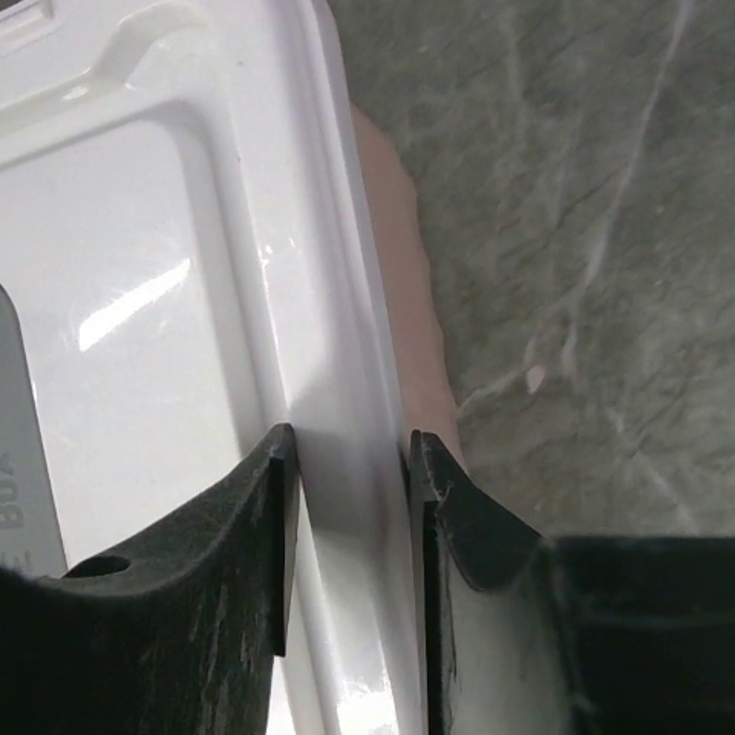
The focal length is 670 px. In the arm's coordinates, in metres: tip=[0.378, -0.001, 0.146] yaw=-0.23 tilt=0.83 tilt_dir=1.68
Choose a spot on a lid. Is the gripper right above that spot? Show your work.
Lid: at (55, 287)
Spot straight below the gripper: (359, 447)
Error right in the picture ≈ -0.076 m
Error up in the picture ≈ 0.037 m
Picture right, in the arm's axes = (cos(yaw), sin(yaw)) = (cos(-0.23), sin(-0.23)) = (0.974, -0.228)
Picture up, in the arm's axes = (-sin(yaw), cos(yaw)) = (0.228, 0.974)
Move = error right × picture right + error up × picture up = -0.076 × (0.974, -0.228) + 0.037 × (0.228, 0.974) = (-0.066, 0.053) m
Target = tip + move = (0.378, -0.001) + (-0.066, 0.053) = (0.312, 0.052) m
Distance to move = √((-0.066)² + 0.053²) = 0.085 m
Lined up (within 0.02 m)? 0.085 ≥ 0.02, so no
